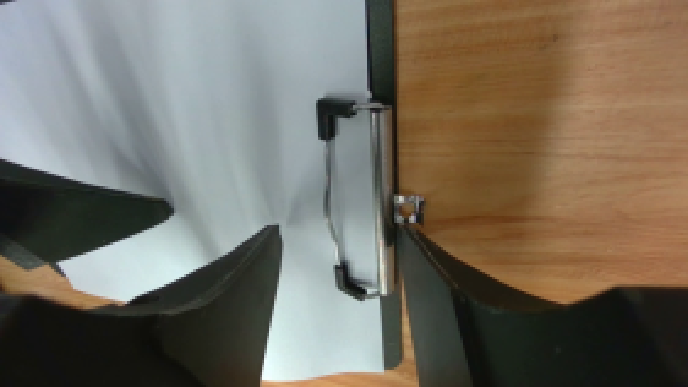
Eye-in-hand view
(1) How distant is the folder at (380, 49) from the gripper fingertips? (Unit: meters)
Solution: 0.075 meters
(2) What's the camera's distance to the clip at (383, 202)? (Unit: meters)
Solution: 0.141 meters
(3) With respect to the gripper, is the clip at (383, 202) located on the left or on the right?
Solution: Right
